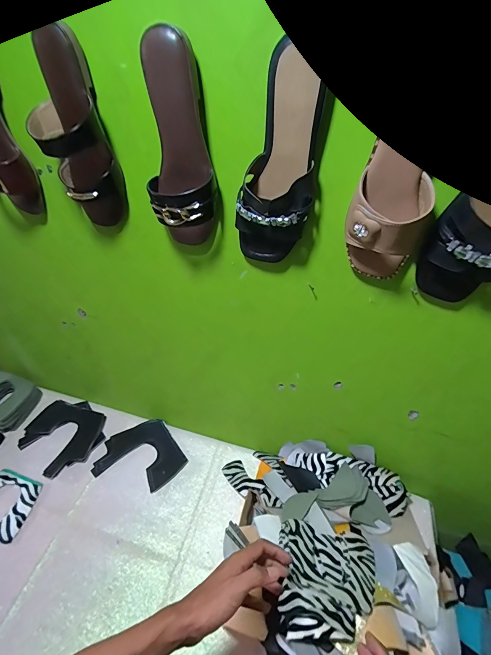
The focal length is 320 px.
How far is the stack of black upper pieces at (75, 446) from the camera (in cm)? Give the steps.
Edge pixels: (42, 474), (104, 415)
True span ≈ 22.2 cm
Apparent span = √((104 - 42)² + (474 - 415)²) = 86 px
Distance from the camera = focal length × true span / apparent span = 320 × 22.2 / 86 = 82.6 cm
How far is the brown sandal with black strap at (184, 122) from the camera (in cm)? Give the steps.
Edge pixels: (173, 26), (184, 245)
True span ≈ 27.6 cm
Apparent span = √((184 - 173)² + (245 - 26)²) = 219 px
Distance from the camera = focal length × true span / apparent span = 320 × 27.6 / 219 = 40.3 cm
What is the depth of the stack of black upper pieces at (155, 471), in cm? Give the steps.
Edge pixels: (94, 476), (167, 428)
True span ≈ 21.9 cm
Apparent span = √((167 - 94)² + (476 - 428)²) = 87 px
Distance from the camera = focal length × true span / apparent span = 320 × 21.9 / 87 = 80.6 cm
